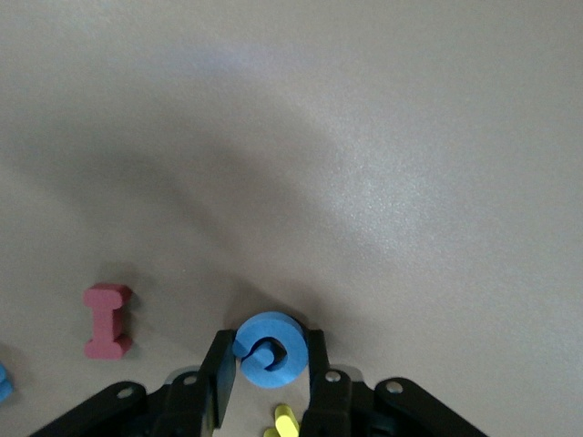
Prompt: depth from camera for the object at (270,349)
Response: Roughly 14.4 cm.

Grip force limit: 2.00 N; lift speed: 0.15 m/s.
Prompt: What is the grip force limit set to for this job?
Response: The grip force limit is set to 2.00 N.

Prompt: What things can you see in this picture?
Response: I can see a reddish-pink letter I, a round blue curled piece, part of a yellow piece, a bit of another blue piece and two black gripper fingers on a pale surface.

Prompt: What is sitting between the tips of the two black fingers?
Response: A round blue curled piece is between the tips of the black fingers.

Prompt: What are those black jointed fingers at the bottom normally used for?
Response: They are normally used for gripping and picking up objects.

